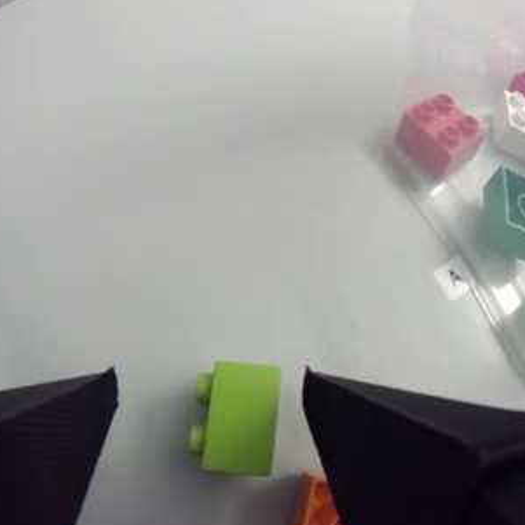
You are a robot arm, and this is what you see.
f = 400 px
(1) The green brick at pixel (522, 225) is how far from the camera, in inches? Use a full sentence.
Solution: Judging by eye, the green brick at pixel (522, 225) is 5.0 in from the camera.
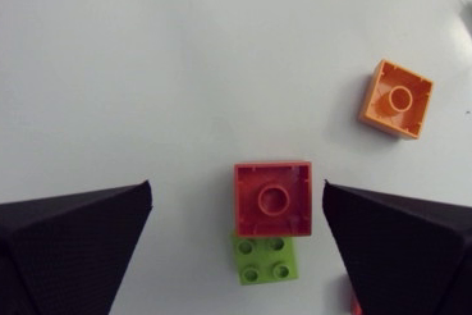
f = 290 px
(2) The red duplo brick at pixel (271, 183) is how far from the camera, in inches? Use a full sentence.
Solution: Judging by eye, the red duplo brick at pixel (271, 183) is 4.6 in from the camera.
